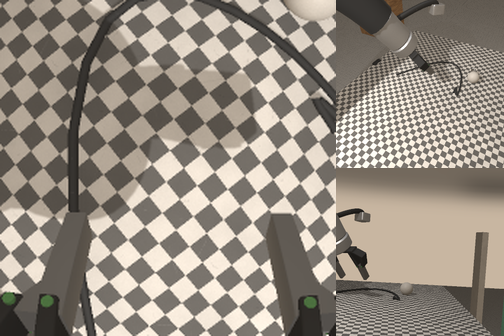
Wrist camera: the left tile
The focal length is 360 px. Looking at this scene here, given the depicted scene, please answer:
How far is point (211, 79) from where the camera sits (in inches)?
7.95

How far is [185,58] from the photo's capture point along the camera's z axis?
0.20 meters

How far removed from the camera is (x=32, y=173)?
0.652 feet

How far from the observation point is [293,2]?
181mm

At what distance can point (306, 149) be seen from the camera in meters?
0.21

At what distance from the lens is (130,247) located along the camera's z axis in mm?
202

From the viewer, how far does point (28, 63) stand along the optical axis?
19.7 cm

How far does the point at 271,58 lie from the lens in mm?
203
